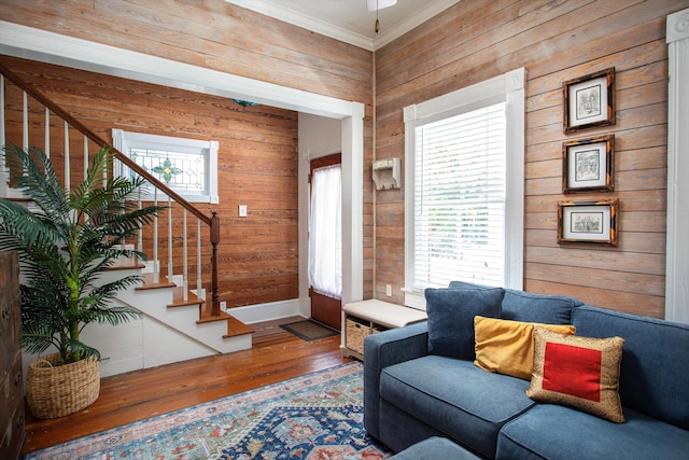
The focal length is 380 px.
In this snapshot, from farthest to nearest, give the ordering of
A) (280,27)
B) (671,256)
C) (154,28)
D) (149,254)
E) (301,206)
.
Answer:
(301,206) → (149,254) → (280,27) → (154,28) → (671,256)

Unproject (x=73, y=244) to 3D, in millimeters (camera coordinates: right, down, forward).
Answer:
(-1876, 97, 2607)

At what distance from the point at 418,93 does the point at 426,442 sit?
2799mm

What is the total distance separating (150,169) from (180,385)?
242 centimetres

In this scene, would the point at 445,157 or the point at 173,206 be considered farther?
the point at 173,206

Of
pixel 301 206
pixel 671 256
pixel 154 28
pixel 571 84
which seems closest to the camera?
pixel 671 256

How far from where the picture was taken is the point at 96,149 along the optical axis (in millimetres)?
3848

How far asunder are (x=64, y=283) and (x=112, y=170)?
1.49 m

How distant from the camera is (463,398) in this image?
1771 mm

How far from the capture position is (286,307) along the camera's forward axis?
5195mm

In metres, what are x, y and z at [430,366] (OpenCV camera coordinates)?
(0.48, 0.77, 2.12)

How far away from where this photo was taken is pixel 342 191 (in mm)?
3799

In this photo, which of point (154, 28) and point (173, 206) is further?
point (173, 206)

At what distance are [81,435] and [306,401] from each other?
1.40 m

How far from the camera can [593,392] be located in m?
1.62

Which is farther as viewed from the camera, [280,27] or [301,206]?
[301,206]

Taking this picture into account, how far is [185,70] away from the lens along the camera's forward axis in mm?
2818

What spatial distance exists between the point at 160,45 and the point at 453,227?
260 centimetres

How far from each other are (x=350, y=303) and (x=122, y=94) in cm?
327

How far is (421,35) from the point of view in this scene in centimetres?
332

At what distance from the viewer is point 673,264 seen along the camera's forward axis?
6.22ft

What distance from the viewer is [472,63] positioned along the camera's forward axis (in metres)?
2.91

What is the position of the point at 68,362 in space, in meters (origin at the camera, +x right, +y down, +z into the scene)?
(-1.97, 0.94, 2.68)
